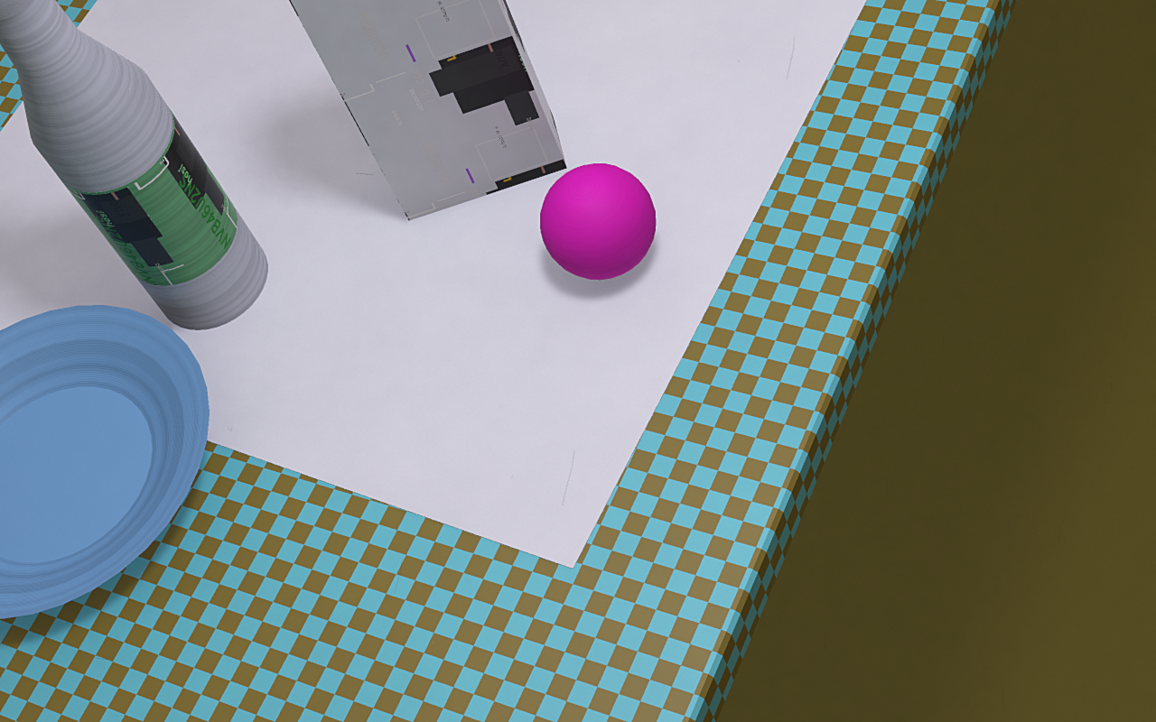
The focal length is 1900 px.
1. dist the spot at column 1071, row 291 to the ball at column 598, row 221?
102.2 cm
2. Find which of the spot at column 1071, row 291 and the spot at column 111, row 85 lies farther from the camera.
the spot at column 1071, row 291
3. What's the distance from my viewpoint to the spot at column 116, row 99?
84.0 cm
4. Camera distance of the ball at column 598, row 221?
86.8 cm
5. which is nearer, the spot at column 326, row 86 or the spot at column 1137, row 281
the spot at column 326, row 86
